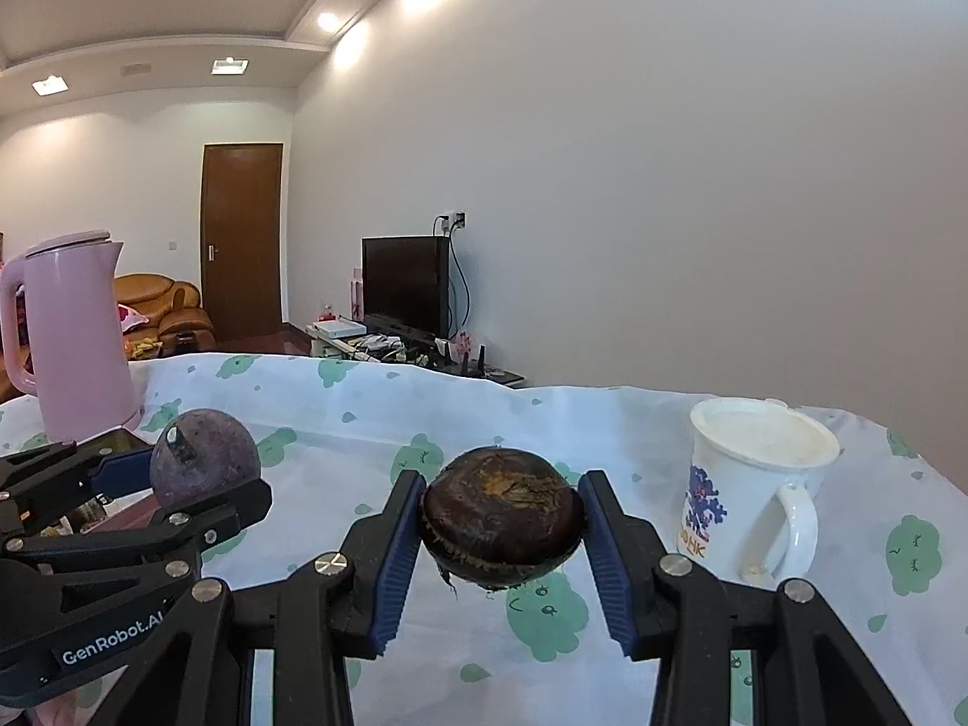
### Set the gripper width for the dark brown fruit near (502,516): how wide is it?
40 millimetres

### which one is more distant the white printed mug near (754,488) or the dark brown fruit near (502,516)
the white printed mug

